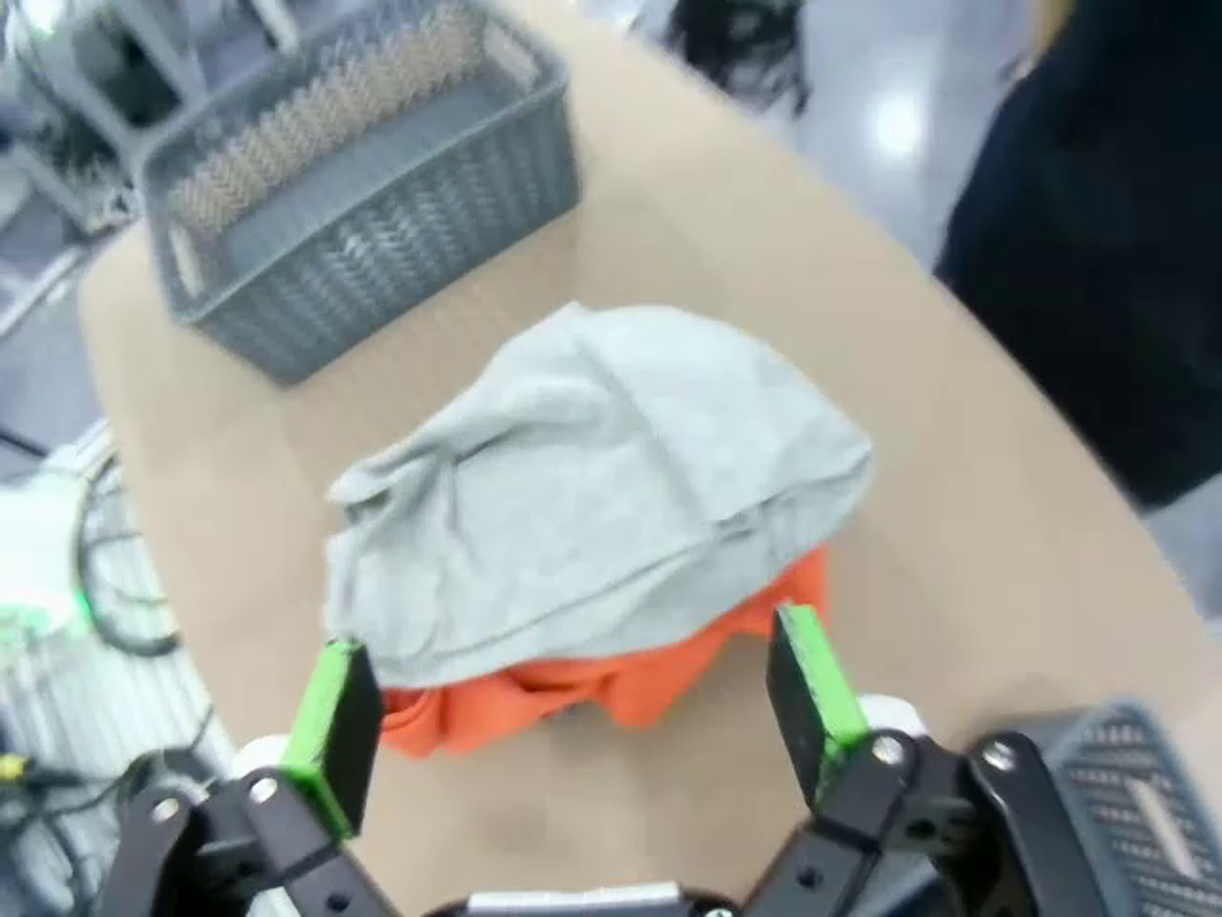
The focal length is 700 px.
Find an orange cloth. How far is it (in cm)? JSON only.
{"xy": [468, 715], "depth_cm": 35.3}
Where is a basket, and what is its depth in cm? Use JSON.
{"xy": [367, 144], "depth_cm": 54.7}
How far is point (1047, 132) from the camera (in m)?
0.361
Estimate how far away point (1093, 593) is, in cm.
36.8
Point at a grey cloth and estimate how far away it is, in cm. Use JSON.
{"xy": [638, 463], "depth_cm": 32.5}
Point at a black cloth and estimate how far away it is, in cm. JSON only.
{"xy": [1083, 237], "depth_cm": 37.0}
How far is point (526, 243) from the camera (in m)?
0.494
